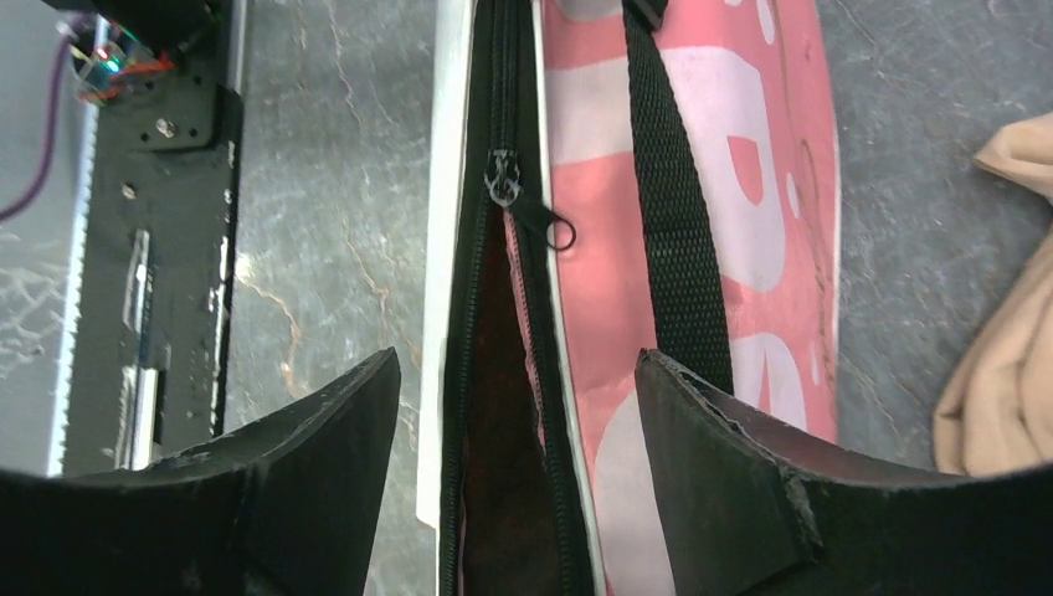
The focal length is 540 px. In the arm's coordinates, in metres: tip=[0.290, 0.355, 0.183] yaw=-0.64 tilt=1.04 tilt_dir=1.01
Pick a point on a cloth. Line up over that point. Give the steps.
Cloth: at (992, 425)
Spot straight below the gripper: (518, 360)
Gap right in the picture ≈ 0.206 m
Gap up in the picture ≈ -0.027 m
Picture right, in the arm's axes = (cos(yaw), sin(yaw)) = (cos(-0.64), sin(-0.64)) = (0.802, -0.597)
Picture up, in the arm's axes = (-sin(yaw), cos(yaw)) = (0.597, 0.802)
Move = gap right · picture right + gap up · picture up = 0.206 · (0.802, -0.597) + (-0.027) · (0.597, 0.802) = (0.149, -0.145) m
Target = tip + move = (0.290, 0.355) + (0.149, -0.145) = (0.439, 0.210) m
Length of the move = √(0.149² + (-0.145)²) = 0.208 m
Lined up already (within 0.02 m)? 0.208 ≥ 0.02, so no
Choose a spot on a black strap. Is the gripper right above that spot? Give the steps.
Black strap: at (678, 235)
Spot straight below the gripper: (518, 360)
Gap right in the picture ≈ 0.044 m
Gap up in the picture ≈ 0.033 m
Picture right, in the arm's axes = (cos(yaw), sin(yaw)) = (cos(-0.64), sin(-0.64)) = (0.802, -0.597)
Picture up, in the arm's axes = (-sin(yaw), cos(yaw)) = (0.597, 0.802)
Move = gap right · picture right + gap up · picture up = 0.044 · (0.802, -0.597) + 0.033 · (0.597, 0.802) = (0.055, 0.000) m
Target = tip + move = (0.290, 0.355) + (0.055, 0.000) = (0.345, 0.355) m
Length of the move = √(0.055² + 0.000²) = 0.055 m
Lined up (within 0.02 m)? 0.055 ≥ 0.02, so no
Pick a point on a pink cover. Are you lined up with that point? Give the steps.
Pink cover: at (740, 46)
Spot straight below the gripper: (518, 360)
Gap right in the picture ≈ 0.068 m
Gap up in the picture ≈ 0.097 m
Picture right, in the arm's axes = (cos(yaw), sin(yaw)) = (cos(-0.64), sin(-0.64)) = (0.802, -0.597)
Picture up, in the arm's axes = (-sin(yaw), cos(yaw)) = (0.597, 0.802)
Move = gap right · picture right + gap up · picture up = 0.068 · (0.802, -0.597) + 0.097 · (0.597, 0.802) = (0.112, 0.037) m
Target = tip + move = (0.290, 0.355) + (0.112, 0.037) = (0.402, 0.392) m
Length of the move = √(0.112² + 0.037²) = 0.118 m
Lined up (within 0.02 m)? 0.118 ≥ 0.02, so no
